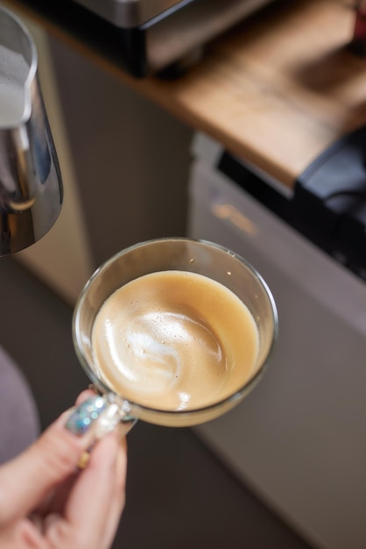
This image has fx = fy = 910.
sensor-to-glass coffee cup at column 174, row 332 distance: 17.6in
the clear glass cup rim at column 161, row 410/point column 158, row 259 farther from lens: Point column 158, row 259
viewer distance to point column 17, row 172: 13.9in
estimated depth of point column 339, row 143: 21.1in
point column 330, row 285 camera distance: 22.6in
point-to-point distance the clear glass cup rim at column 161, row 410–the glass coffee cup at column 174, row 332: 2.3in
